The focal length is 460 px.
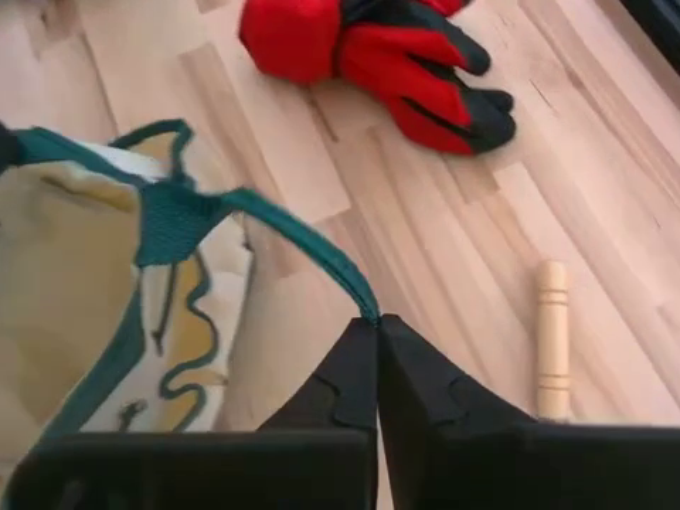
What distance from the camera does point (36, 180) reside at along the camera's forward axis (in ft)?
0.638

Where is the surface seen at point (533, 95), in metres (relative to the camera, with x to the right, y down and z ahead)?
(0.140, -0.115, 0.333)

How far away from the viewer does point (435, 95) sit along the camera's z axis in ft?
0.929

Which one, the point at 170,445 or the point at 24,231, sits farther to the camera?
the point at 24,231

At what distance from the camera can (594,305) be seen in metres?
0.291

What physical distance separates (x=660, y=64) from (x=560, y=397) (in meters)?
0.255

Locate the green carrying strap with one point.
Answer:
(360,303)

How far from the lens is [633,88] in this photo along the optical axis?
0.331 m

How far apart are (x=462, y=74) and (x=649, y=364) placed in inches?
9.06

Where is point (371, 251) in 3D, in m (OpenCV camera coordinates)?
(0.021, -0.002, 0.308)

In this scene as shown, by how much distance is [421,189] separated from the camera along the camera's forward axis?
1.044 ft

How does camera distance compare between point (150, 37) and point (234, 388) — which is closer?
point (234, 388)

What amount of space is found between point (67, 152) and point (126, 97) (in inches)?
7.41

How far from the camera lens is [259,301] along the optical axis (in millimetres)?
303

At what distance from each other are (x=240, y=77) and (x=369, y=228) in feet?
0.518

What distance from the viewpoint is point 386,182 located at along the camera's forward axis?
32.1 centimetres

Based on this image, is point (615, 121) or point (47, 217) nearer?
point (47, 217)

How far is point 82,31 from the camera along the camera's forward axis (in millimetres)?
371
